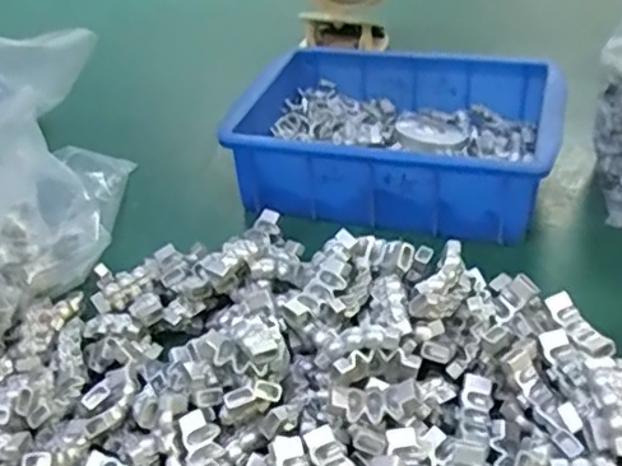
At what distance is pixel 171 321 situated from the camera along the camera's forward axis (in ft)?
1.473

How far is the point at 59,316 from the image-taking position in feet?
1.476

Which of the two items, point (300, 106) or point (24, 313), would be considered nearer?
point (24, 313)

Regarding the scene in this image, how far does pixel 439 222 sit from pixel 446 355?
148 millimetres

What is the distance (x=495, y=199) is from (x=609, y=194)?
0.113m

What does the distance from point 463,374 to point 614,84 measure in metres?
0.281

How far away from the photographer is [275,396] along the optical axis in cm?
37.2

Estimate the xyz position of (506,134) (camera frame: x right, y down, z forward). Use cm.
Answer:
(16.6, -8.4, 60.3)

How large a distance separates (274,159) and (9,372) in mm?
235

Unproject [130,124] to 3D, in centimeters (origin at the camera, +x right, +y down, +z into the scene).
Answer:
(-37.2, -22.5, 145.4)

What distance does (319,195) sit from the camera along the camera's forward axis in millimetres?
545

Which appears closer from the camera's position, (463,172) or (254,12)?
(463,172)

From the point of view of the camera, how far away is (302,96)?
639 millimetres

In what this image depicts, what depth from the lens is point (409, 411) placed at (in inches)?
13.98

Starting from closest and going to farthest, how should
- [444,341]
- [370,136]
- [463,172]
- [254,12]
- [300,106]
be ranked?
[444,341], [463,172], [370,136], [300,106], [254,12]

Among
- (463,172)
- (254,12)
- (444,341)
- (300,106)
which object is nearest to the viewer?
(444,341)

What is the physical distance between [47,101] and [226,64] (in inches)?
35.02

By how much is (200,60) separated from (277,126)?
0.810 m

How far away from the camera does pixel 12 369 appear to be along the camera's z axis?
42.6 centimetres

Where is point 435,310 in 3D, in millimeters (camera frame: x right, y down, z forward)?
(68, 42, 391)

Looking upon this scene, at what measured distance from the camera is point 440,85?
0.634 meters

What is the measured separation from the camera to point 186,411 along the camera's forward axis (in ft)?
1.213

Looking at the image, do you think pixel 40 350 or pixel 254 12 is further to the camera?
pixel 254 12
